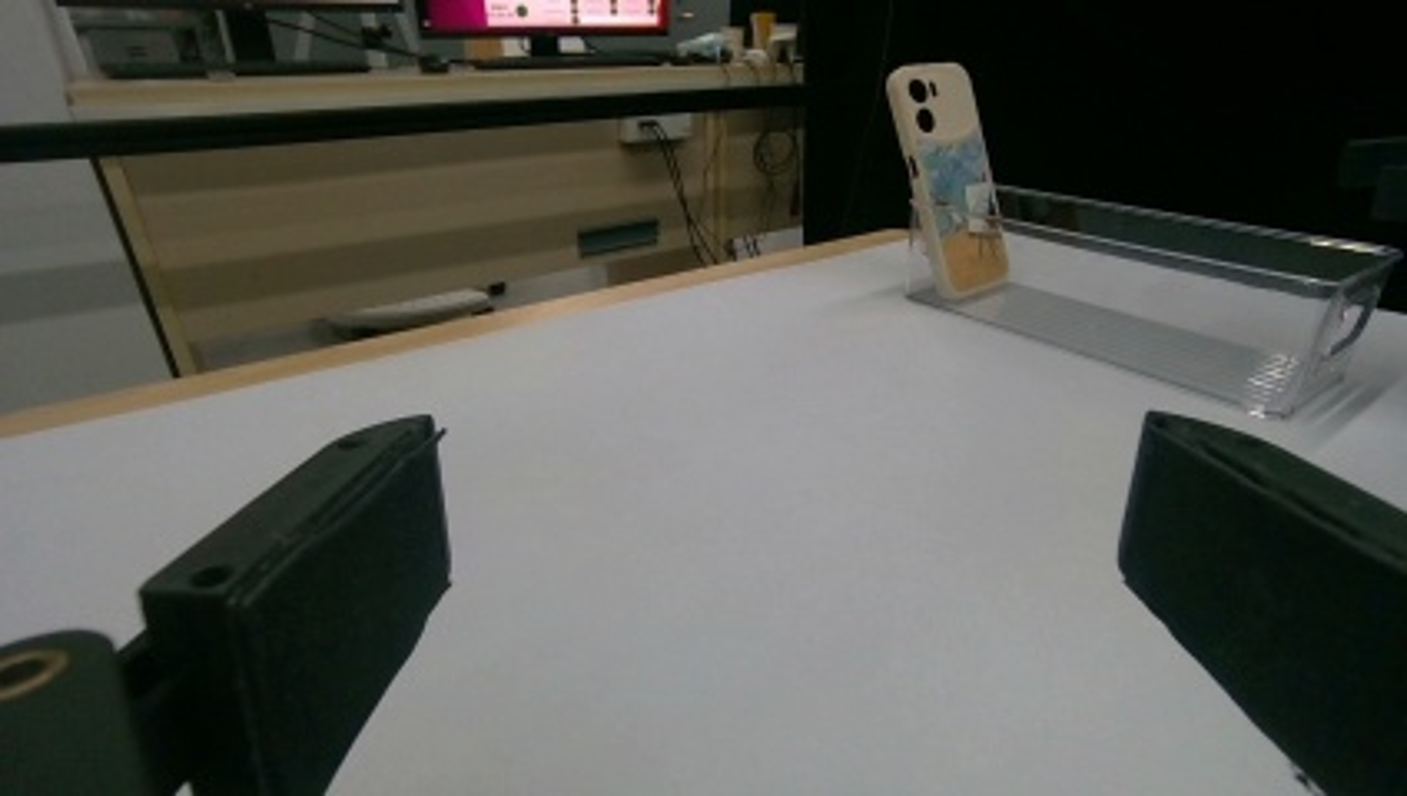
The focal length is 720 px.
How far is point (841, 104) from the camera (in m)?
1.536
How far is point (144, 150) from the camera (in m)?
0.903
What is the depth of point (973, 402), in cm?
38.5
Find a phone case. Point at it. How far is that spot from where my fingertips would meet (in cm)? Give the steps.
Where the fingertips would meet: at (766, 445), depth ≈ 11.4 cm
Phone case: at (950, 184), depth ≈ 51.7 cm
Ahead = object depth - fingertip depth = 51.7 - 11.4 = 40.3 cm
Right of the fingertips ≈ 16.7 cm
Down from the fingertips ≈ -16.2 cm
Distance = √(ahead² + right² + down²) = √(40.3² + 16.7² + (-16.2)²) = 46.5 cm
